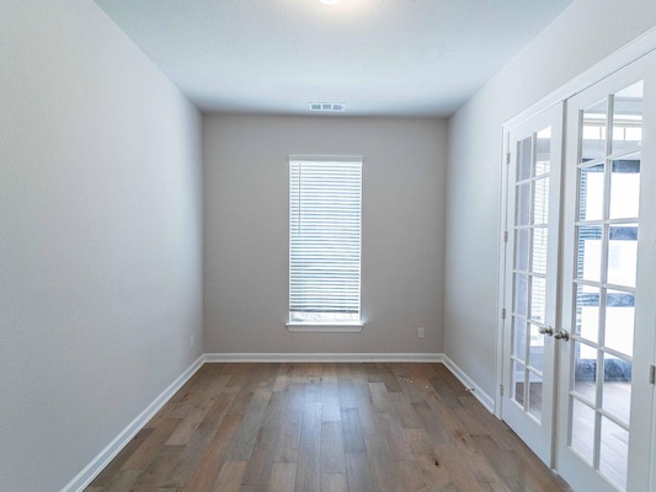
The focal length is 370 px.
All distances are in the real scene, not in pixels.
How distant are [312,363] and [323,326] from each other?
444 mm

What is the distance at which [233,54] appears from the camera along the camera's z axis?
9.42ft

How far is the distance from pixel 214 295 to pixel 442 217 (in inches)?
113

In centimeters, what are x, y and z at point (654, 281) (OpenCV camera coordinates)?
(144, 15, 162)

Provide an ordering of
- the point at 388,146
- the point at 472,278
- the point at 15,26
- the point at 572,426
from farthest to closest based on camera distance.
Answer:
the point at 388,146 → the point at 472,278 → the point at 572,426 → the point at 15,26

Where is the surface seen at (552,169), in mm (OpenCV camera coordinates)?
(1461, -501, 2406)

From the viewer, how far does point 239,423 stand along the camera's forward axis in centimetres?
294

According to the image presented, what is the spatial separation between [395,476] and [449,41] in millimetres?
2959

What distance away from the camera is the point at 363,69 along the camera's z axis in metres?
3.11

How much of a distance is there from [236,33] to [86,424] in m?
2.67

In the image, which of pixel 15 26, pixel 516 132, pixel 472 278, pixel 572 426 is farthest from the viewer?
pixel 472 278

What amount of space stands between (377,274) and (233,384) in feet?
6.52

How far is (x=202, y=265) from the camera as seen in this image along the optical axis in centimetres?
434

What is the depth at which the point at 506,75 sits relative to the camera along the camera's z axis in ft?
9.91

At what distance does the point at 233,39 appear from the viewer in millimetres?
2652

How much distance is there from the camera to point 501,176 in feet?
10.2

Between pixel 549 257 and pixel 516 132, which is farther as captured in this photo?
pixel 516 132

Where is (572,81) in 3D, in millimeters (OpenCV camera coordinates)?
(1457, -977, 2193)

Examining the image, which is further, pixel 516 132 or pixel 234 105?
pixel 234 105

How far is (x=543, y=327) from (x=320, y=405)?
1907mm

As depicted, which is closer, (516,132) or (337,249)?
(516,132)

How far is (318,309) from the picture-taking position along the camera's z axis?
4.45 m

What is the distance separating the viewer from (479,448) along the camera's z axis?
2.61 meters
